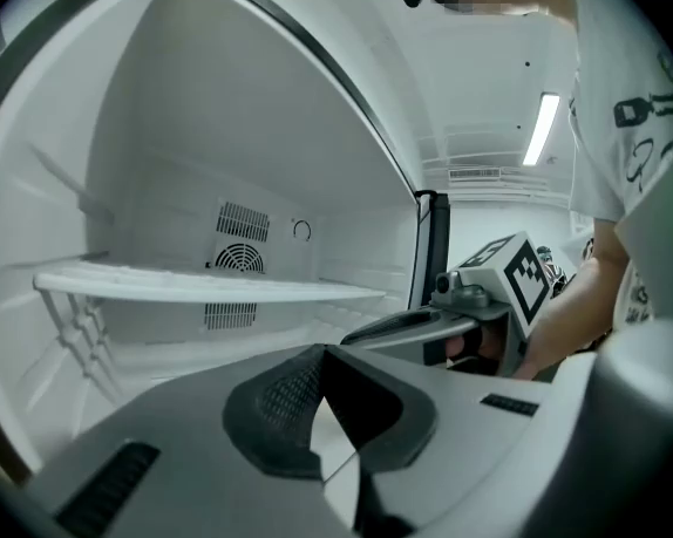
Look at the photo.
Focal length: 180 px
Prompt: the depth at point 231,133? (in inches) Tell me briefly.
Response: Approximately 5.3 in.

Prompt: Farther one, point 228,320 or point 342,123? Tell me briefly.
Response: I think point 228,320.

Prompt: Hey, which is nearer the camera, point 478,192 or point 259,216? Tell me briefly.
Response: point 259,216

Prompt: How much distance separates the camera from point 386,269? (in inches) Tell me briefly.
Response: I'd say 11.9 in.

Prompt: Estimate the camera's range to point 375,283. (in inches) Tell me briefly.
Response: About 12.2 in from the camera.

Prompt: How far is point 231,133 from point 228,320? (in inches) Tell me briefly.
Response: 10.4 in

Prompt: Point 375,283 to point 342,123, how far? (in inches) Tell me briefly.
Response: About 9.7 in, straight-line.

